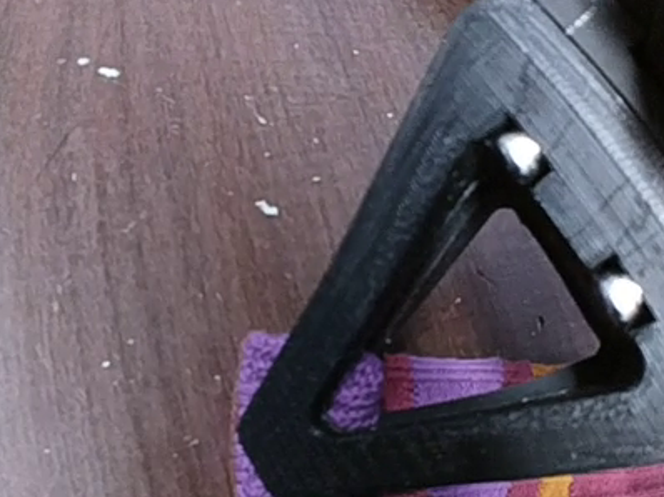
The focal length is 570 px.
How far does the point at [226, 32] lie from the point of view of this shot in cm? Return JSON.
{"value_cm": 14.0}
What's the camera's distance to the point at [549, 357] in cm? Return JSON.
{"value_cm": 13.6}
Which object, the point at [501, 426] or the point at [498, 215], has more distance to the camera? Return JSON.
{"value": "point at [498, 215]"}
